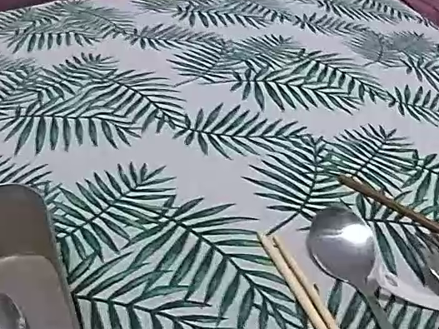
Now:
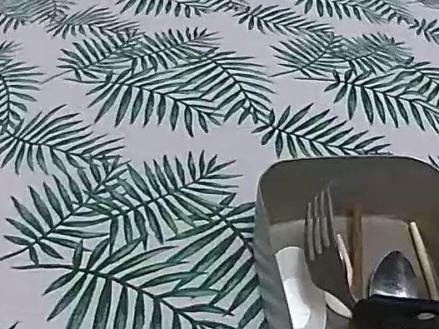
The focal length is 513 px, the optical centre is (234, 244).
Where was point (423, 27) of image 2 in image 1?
[142, 36]
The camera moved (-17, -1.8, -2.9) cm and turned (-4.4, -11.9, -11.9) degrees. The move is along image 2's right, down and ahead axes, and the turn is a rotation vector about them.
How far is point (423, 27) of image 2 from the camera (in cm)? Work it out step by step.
Same point in image 1: (142, 36)
Lens distortion: too large to triangulate
Depth ≈ 55.7 cm
